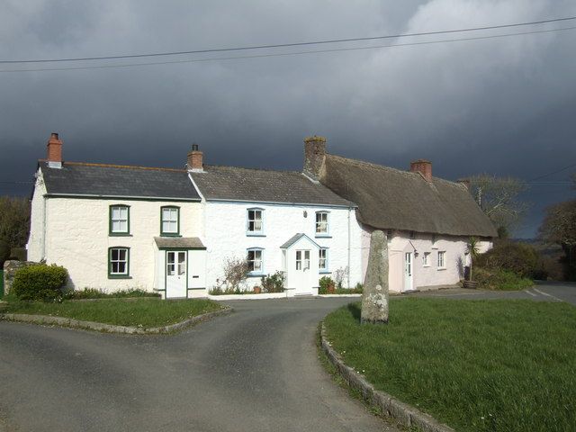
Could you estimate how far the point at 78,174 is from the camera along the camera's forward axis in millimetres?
25984

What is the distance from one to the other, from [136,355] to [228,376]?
2.81 meters

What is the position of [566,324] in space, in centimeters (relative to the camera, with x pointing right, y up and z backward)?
(669, -261, -1355)

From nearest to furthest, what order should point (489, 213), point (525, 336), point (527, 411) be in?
point (527, 411) → point (525, 336) → point (489, 213)

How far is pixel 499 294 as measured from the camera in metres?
30.1

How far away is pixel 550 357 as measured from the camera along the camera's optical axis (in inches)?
368

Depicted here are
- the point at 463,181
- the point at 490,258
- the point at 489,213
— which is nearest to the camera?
the point at 490,258

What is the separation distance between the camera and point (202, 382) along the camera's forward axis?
363 inches

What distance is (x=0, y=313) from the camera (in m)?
18.3

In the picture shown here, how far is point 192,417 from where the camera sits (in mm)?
7359

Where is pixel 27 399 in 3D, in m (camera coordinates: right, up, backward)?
(-3.81, -2.68, -8.24)

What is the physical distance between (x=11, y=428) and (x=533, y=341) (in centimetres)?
905

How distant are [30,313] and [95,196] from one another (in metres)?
8.19

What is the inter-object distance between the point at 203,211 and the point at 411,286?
13.8 metres

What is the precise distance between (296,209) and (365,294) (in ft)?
54.7

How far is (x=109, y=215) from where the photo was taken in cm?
2519

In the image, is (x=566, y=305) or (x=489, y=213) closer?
(x=566, y=305)

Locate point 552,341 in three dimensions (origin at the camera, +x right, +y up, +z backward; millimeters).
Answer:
(5076, -2413, -10836)

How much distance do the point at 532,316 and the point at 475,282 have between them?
887 inches

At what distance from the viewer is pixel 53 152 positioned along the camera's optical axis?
25.9 m

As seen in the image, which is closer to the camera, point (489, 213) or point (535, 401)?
point (535, 401)

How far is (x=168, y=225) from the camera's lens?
87.6 feet

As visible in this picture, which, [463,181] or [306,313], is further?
[463,181]
